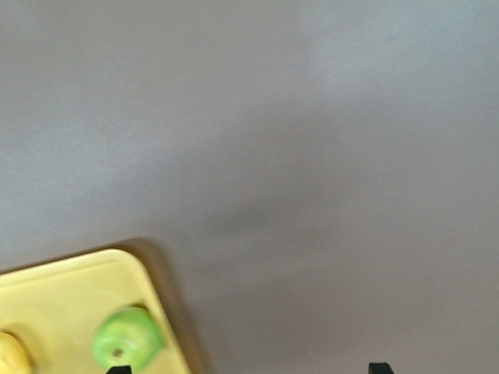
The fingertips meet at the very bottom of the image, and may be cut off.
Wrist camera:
Robot, how far forward along the gripper's pointing direction is the green apple seen at (129, 338) from your fingertips in meters? -> around 0.321 metres
How should I move, left or right, to get my gripper in line with the green apple seen at (129, 338)? -> left
